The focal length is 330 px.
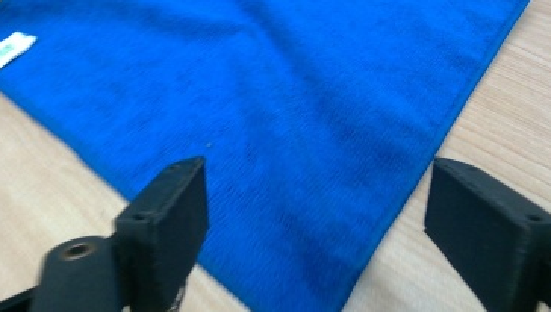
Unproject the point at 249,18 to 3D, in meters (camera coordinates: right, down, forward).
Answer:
(-0.018, -0.095, 0.229)

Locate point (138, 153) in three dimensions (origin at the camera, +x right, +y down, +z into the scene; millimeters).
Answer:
(-70, -1, 172)

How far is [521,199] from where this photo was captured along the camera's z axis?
7.0 centimetres

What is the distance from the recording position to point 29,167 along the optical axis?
0.172m

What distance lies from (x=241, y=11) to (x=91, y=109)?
0.119 m

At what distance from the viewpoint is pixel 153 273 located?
66 mm

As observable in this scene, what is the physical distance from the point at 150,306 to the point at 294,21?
203 mm

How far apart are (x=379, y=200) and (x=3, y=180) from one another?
184 millimetres

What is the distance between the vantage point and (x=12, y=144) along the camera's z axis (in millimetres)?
181

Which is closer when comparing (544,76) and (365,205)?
(365,205)

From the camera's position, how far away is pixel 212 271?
139 mm

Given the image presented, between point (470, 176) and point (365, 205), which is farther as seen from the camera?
point (365, 205)

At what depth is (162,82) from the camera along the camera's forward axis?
0.199 meters

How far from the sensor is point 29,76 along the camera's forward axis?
20.8 centimetres

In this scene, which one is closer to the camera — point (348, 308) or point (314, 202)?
point (348, 308)

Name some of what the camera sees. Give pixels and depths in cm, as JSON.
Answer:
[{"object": "cloth", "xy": [286, 103], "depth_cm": 18.6}]

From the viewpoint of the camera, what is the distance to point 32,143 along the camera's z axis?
0.592ft

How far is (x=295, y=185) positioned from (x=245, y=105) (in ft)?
0.190
